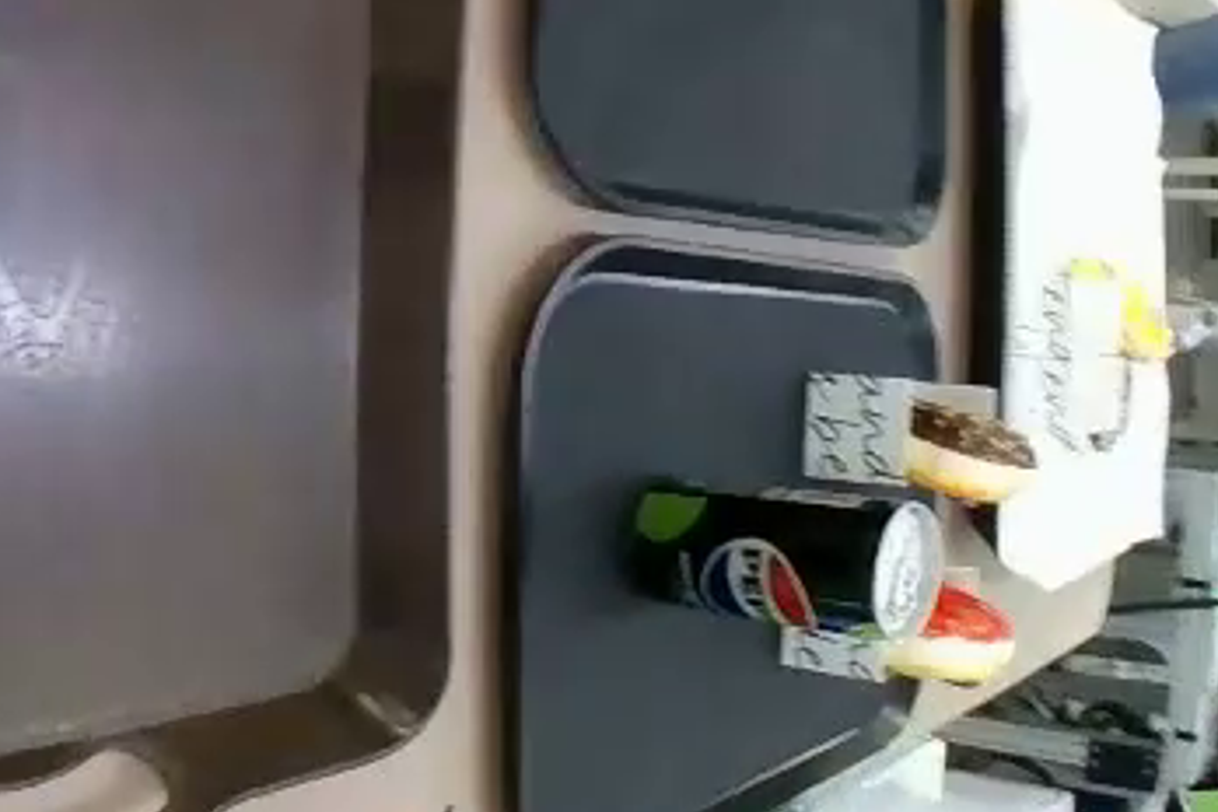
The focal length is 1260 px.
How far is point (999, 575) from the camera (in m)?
0.856
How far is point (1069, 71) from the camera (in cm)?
80.7
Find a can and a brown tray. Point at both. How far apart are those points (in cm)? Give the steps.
Can: pixel (799, 561), depth ≈ 45.8 cm
Brown tray: pixel (36, 474), depth ≈ 28.6 cm
Gap in the image plane ≈ 20.0 cm
Depth gap = 45.8 - 28.6 = 17.2 cm
Total distance = sqrt(gap in the image plane^2 + depth gap^2) = sqrt(20.0^2 + 17.2^2) = 26.4 cm
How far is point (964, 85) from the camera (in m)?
0.757
